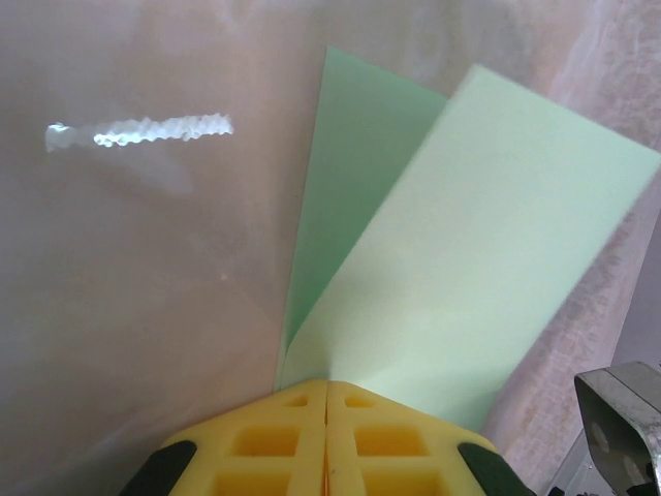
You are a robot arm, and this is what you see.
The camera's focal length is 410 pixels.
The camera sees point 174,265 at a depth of 60 millimeters.
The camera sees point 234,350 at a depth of 73 millimeters.
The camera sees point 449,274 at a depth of 113 millimeters.
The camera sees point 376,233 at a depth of 90 millimeters.
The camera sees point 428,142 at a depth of 92 millimeters.
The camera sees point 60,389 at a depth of 54 millimeters.
